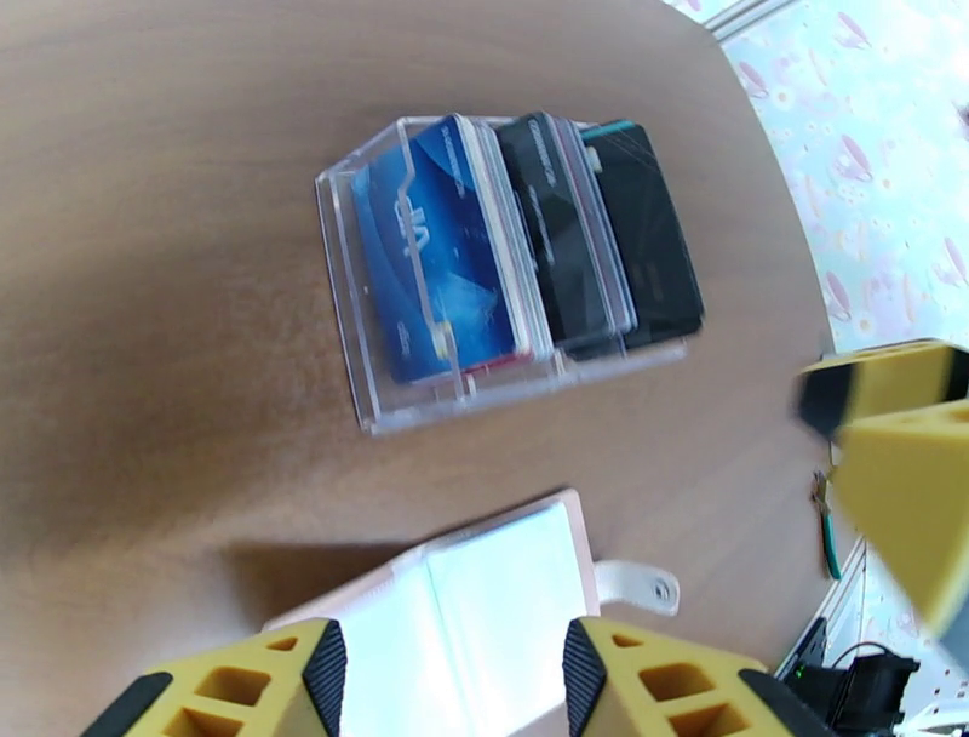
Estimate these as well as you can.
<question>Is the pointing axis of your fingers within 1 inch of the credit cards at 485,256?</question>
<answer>nope</answer>
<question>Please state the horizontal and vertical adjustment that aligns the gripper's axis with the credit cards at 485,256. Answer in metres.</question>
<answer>0.005 metres to the right, 0.046 metres up</answer>
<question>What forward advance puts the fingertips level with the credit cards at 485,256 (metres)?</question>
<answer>0.100 metres</answer>
